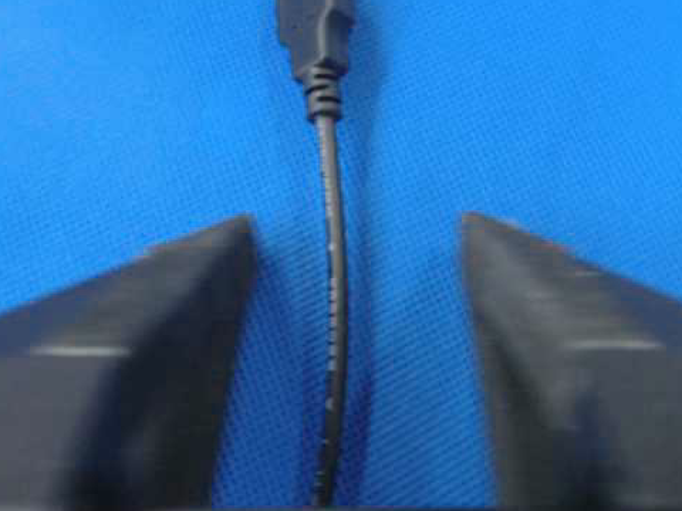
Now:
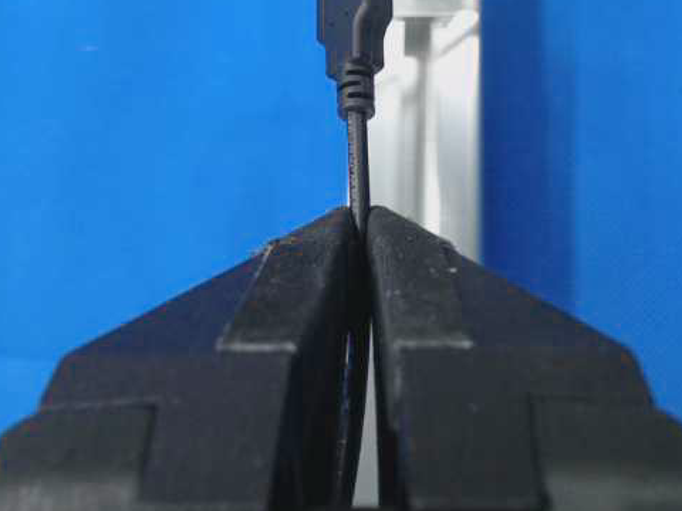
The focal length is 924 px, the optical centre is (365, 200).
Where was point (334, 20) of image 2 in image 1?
moved
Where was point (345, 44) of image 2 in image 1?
moved
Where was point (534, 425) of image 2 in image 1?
on the gripper
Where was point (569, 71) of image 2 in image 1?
out of view
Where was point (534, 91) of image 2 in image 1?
out of view
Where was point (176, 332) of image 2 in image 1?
on the gripper
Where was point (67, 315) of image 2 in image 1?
out of view
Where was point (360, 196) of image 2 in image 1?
moved
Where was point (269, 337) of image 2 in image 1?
on the gripper
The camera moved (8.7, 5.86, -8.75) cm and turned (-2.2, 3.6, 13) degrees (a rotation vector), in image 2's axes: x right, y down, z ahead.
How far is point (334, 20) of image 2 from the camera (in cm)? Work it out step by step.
In image 1: it moved, so can't triangulate
Depth by eye ≈ 17.3 cm
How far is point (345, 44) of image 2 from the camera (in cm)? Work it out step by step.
In image 1: it moved, so can't triangulate
Depth by eye ≈ 16.9 cm
